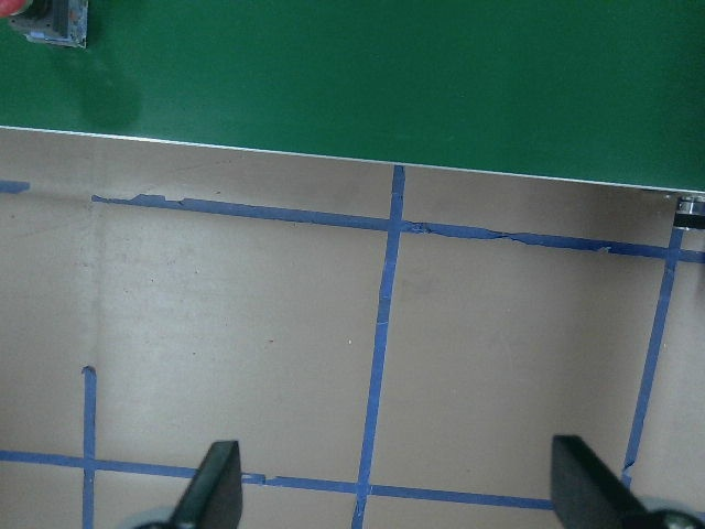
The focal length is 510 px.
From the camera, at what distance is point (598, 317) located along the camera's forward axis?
1.450 ft

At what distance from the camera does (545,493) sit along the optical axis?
0.467 metres

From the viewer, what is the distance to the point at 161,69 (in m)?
0.339

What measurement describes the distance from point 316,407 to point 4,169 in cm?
32.6

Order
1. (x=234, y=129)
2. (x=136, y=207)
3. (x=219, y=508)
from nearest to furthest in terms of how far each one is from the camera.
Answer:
(x=219, y=508) < (x=234, y=129) < (x=136, y=207)

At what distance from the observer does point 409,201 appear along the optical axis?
0.424 m

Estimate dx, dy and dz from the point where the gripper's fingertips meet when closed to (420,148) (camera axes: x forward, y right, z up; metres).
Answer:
(0.186, 0.032, 0.136)

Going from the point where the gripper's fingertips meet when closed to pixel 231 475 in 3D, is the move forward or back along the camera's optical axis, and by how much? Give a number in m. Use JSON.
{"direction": "back", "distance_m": 0.025}

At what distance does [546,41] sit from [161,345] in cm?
38.0

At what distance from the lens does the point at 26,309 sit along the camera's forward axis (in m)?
0.435

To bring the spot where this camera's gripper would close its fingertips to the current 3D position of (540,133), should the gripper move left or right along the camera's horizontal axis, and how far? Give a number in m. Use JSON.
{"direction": "right", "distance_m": 0.113}

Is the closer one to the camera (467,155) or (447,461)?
(467,155)

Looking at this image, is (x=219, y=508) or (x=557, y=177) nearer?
(x=219, y=508)

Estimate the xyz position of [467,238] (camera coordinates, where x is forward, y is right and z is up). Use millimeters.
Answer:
(430, 95, 22)

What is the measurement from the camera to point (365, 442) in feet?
1.501

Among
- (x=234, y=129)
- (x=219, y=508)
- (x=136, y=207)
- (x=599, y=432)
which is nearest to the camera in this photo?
(x=219, y=508)

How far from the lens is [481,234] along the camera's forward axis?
42.9 cm

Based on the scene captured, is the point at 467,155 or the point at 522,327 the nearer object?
the point at 467,155

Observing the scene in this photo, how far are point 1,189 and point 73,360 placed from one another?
155 millimetres

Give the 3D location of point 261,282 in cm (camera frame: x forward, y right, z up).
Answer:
(43.4, -7.9, -1.5)

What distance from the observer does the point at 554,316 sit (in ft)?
1.448

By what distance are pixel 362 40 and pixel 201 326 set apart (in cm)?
26.4

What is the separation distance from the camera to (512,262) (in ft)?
1.422

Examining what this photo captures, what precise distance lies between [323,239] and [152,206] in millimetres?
143

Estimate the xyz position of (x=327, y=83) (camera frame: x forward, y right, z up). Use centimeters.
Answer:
(34.0, -1.8, 12.0)

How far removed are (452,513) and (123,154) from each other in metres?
0.424

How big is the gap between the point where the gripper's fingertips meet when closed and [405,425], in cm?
30.9
